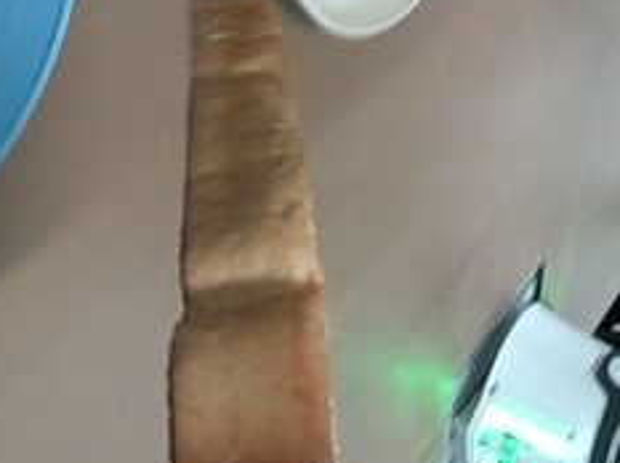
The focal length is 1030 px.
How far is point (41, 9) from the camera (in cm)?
32.7
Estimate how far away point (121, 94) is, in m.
0.405
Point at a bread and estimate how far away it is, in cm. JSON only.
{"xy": [251, 347], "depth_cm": 12.1}
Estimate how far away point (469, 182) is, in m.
0.777
